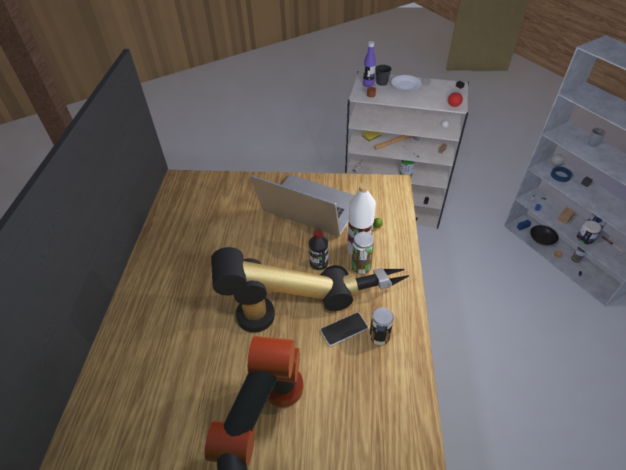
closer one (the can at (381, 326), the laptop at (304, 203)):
the can
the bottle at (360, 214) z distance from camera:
1.5 meters
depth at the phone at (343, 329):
1.5 meters
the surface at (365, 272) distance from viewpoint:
1.6 meters
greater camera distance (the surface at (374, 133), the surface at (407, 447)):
the surface at (374, 133)
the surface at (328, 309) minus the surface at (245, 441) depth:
0.4 meters
